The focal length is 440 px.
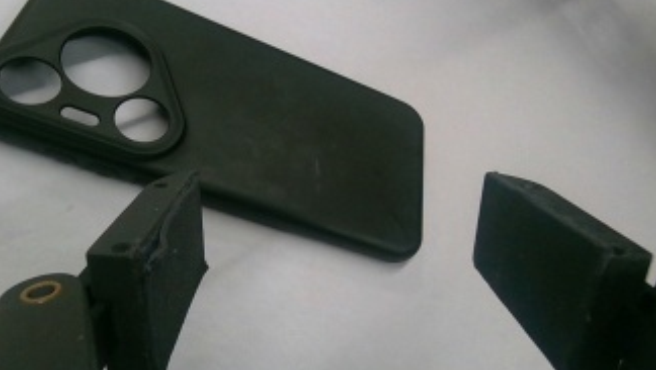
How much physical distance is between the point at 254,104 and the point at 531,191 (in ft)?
0.356

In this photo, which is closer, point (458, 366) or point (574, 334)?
point (574, 334)

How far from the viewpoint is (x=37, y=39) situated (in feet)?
0.459

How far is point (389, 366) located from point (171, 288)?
0.109 metres

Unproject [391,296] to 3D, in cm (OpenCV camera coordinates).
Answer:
(2.5, 4.4, 17.3)

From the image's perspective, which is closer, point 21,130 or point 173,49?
point 21,130

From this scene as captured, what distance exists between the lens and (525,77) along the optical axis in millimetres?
279

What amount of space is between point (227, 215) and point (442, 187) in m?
0.104

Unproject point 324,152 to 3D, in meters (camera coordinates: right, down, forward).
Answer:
(-0.002, -0.013, 0.175)

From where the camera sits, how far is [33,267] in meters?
0.122

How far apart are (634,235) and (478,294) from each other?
12.8 centimetres

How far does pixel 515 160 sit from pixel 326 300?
0.140m

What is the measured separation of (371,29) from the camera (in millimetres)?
236

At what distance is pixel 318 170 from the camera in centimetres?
17.0

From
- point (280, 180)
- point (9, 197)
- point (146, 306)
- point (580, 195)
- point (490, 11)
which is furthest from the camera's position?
point (490, 11)

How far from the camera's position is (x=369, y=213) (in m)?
0.172

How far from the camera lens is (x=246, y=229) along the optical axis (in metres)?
0.157

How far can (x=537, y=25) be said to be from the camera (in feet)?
1.030

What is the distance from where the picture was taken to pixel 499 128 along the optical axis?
247 mm

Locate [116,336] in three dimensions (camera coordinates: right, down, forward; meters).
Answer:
(-0.033, 0.024, 0.066)

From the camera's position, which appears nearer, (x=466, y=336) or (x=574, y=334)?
(x=574, y=334)

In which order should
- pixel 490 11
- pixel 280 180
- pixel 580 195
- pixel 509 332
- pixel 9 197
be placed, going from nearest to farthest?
pixel 9 197 < pixel 280 180 < pixel 509 332 < pixel 580 195 < pixel 490 11

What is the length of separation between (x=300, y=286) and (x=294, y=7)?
138mm
